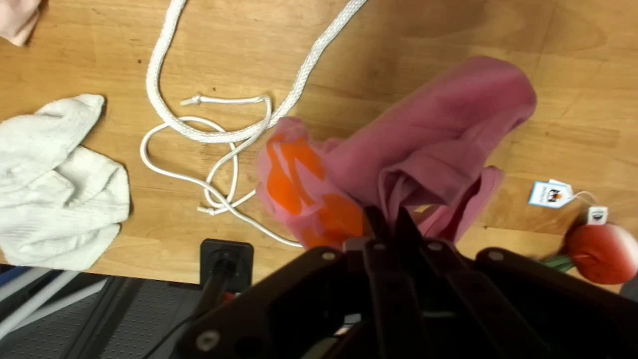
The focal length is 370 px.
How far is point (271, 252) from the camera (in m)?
0.53
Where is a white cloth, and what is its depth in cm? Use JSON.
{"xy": [65, 200], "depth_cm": 45.1}
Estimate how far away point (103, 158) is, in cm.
47.9
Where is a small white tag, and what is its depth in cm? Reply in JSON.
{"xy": [550, 196], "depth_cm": 49.5}
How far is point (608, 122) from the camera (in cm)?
46.2
